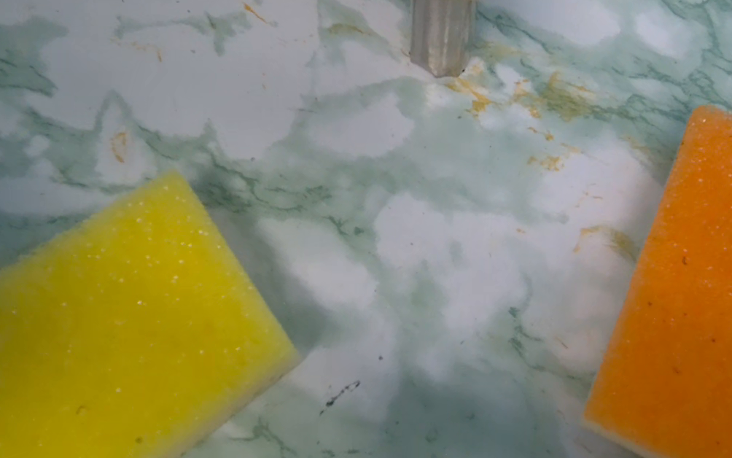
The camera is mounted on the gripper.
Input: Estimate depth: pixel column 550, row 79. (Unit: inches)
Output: 7.6 inches.
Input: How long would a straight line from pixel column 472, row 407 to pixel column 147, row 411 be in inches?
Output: 3.7 inches.
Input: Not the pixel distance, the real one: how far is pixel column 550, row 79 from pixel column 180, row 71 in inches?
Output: 5.8 inches.
